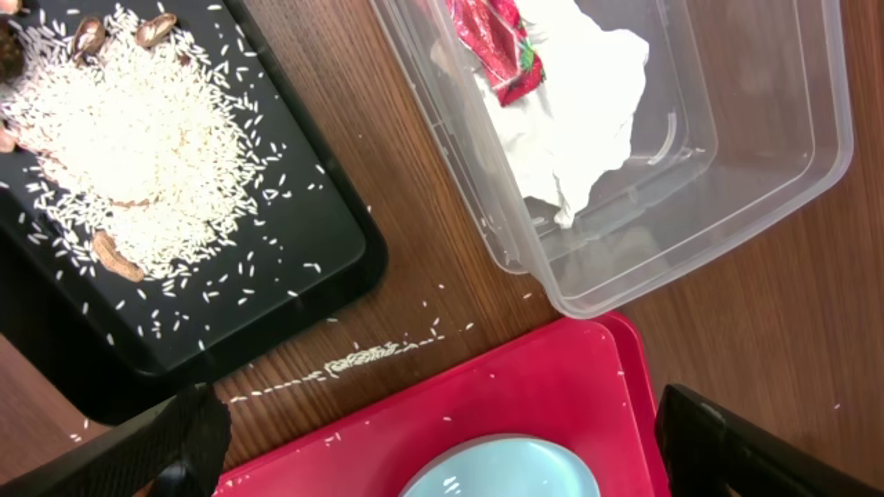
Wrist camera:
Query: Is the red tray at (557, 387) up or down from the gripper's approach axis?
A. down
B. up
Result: A
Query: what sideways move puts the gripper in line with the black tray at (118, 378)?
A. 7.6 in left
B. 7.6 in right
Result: A
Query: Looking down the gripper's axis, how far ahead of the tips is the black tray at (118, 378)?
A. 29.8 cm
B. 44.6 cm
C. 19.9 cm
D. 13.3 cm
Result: D
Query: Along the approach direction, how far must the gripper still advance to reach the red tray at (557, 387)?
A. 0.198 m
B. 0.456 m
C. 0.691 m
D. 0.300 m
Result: A
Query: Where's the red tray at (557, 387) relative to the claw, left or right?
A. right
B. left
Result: A
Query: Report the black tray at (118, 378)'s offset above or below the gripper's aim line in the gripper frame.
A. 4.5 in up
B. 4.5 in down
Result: B
